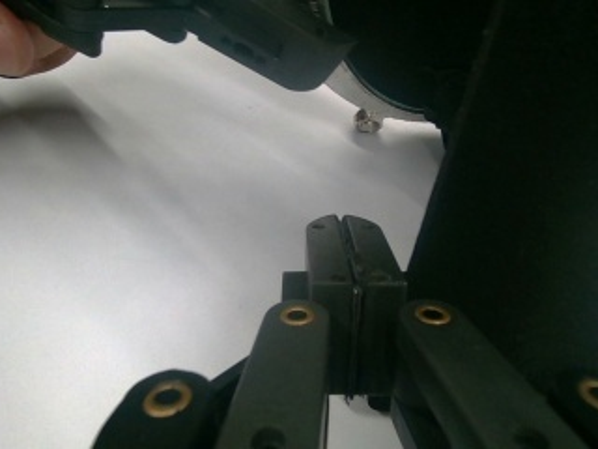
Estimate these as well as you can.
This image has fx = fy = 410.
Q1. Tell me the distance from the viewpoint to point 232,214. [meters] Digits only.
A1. 0.154

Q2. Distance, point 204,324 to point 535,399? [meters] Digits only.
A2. 0.099

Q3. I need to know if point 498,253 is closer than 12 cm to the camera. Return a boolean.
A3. true

